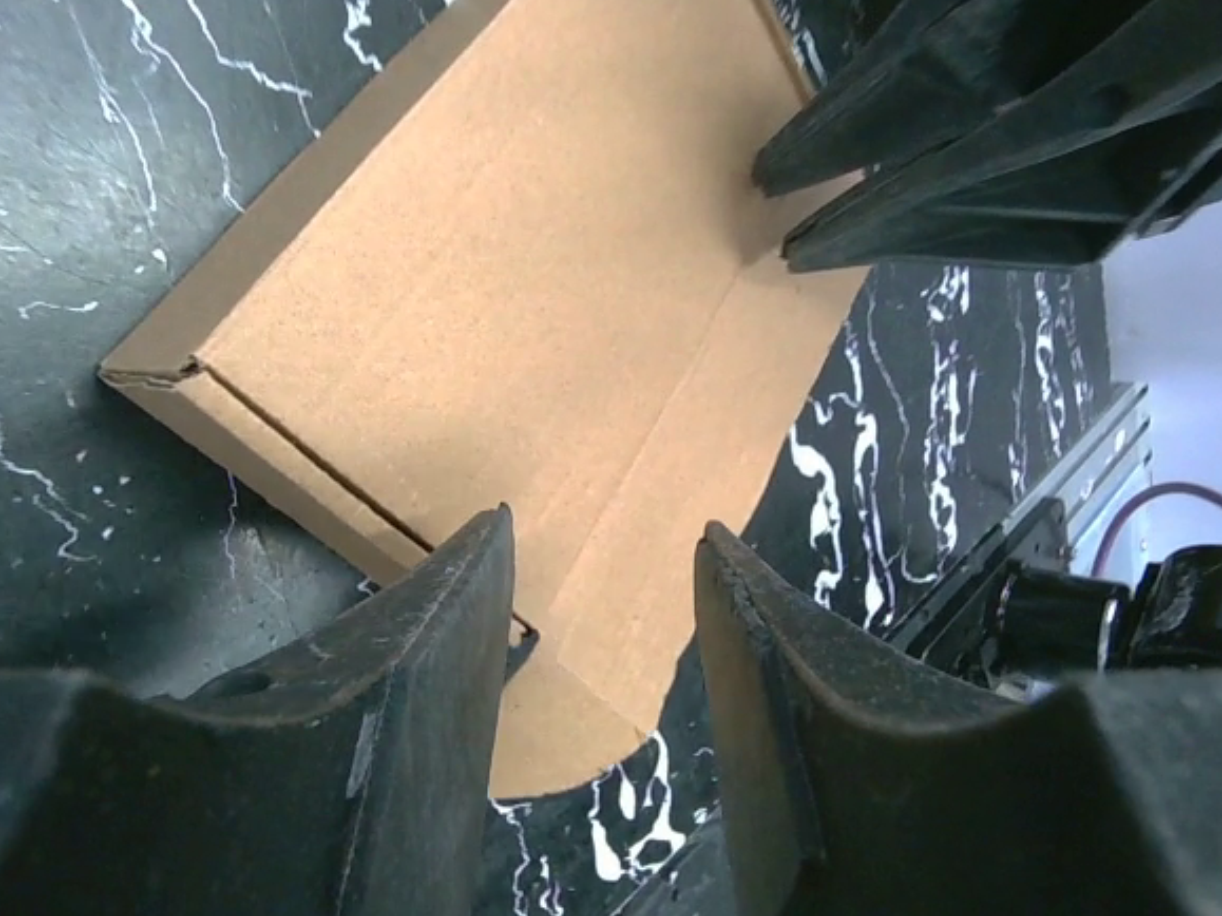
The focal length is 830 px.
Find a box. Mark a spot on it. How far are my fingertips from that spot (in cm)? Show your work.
Where the fingertips would meet: pixel (599, 537), depth ≈ 14.9 cm
Box: pixel (509, 290), depth ≈ 17.4 cm
Forward = object depth - fingertip depth = 17.4 - 14.9 = 2.5 cm
Right of the fingertips ≈ -1.9 cm
Down from the fingertips ≈ -4.9 cm
Distance = √(forward² + right² + down²) = √(2.5² + (-1.9)² + (-4.9)²) = 5.8 cm
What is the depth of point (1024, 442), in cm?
50.0
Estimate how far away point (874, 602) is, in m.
0.385
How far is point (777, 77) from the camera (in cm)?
23.5
